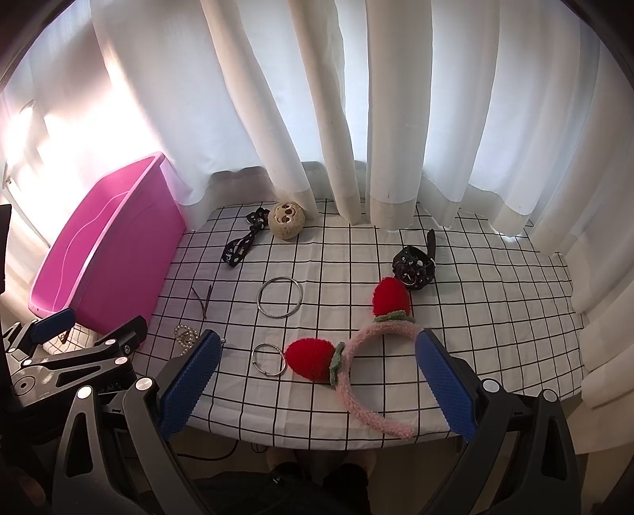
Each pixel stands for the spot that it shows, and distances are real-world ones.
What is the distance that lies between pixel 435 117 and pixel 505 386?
434 millimetres

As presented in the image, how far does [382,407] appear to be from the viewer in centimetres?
26.9

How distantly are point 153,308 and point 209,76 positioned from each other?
43.0 centimetres

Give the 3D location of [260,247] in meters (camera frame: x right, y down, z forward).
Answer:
(-0.103, -0.040, 0.436)

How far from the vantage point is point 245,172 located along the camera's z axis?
1.492ft

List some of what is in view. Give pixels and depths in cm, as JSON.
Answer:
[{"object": "grid-checked cloth", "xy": [495, 317], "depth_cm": 31.4}]

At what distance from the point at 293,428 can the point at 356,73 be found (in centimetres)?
51.6

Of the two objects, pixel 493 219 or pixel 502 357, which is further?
pixel 493 219

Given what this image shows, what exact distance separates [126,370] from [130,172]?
1.645 ft

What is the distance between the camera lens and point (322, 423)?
264 mm

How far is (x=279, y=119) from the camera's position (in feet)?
0.964

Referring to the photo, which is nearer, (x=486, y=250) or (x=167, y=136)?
(x=167, y=136)

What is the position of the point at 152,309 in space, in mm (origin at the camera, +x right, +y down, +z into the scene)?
(-303, 74, 370)

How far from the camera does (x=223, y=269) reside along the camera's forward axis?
41.6cm

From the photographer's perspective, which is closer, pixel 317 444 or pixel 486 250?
pixel 317 444

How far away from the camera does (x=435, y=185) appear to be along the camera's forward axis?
0.395 metres

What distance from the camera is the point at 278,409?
27.8cm

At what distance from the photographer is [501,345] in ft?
0.941
